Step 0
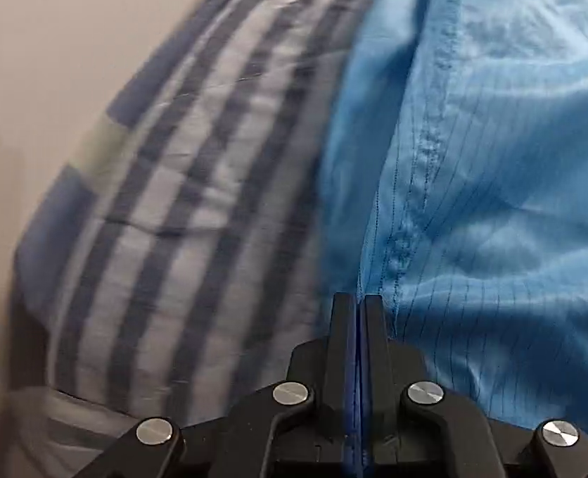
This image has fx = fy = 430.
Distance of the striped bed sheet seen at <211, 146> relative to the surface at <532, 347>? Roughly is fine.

Around 15 centimetres.

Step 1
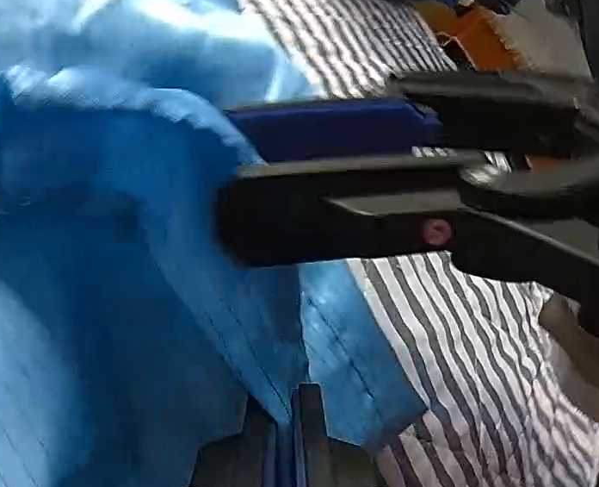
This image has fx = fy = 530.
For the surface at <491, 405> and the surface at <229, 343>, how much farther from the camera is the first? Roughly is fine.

Around 20 centimetres.

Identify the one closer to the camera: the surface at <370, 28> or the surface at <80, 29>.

The surface at <80, 29>.

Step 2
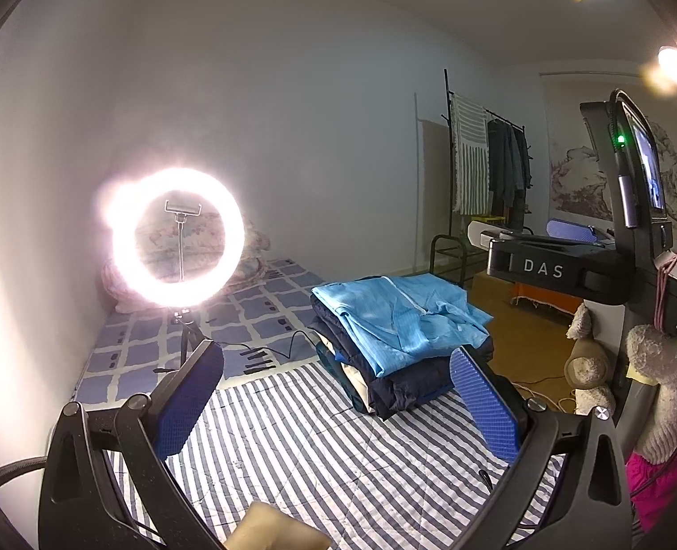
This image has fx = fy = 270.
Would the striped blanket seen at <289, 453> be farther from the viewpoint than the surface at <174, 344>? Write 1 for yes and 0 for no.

0

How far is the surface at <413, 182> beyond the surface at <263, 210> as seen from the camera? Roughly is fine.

Around 53 centimetres.

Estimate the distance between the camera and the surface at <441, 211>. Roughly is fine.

Around 240 centimetres.

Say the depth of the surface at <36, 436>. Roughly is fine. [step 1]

Around 11 centimetres.

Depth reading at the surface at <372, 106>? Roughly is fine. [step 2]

Around 177 centimetres.

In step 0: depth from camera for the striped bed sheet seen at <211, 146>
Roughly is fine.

Around 19 centimetres.

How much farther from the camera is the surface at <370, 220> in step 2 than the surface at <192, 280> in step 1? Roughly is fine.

192 centimetres.

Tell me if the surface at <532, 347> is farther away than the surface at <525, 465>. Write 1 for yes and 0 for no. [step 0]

1

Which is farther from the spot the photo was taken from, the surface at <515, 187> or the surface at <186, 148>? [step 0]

The surface at <186, 148>.

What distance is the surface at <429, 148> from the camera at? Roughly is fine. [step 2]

Around 214 centimetres.

